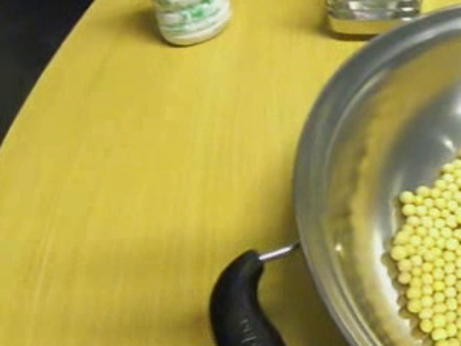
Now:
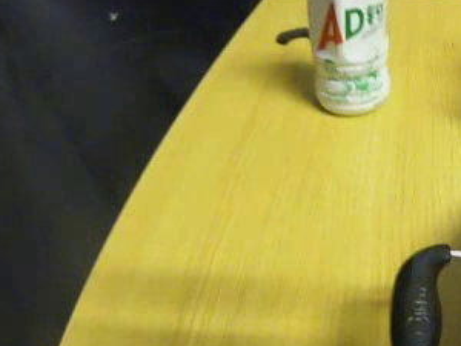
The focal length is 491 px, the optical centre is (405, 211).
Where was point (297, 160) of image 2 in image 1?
[140, 93]
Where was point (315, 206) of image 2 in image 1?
[154, 130]
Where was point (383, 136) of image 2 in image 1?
[225, 57]
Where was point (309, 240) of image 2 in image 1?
[147, 161]
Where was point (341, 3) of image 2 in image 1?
out of view
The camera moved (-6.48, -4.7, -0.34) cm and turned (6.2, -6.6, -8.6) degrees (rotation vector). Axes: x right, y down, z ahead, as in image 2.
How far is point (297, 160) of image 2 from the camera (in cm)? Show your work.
Same point in image 1: (140, 93)
Lens distortion: too large to triangulate
Estimated depth ≈ 35.4 cm
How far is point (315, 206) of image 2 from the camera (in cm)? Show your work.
Same point in image 1: (154, 130)
Lens distortion: too large to triangulate
Estimated depth ≈ 32.2 cm
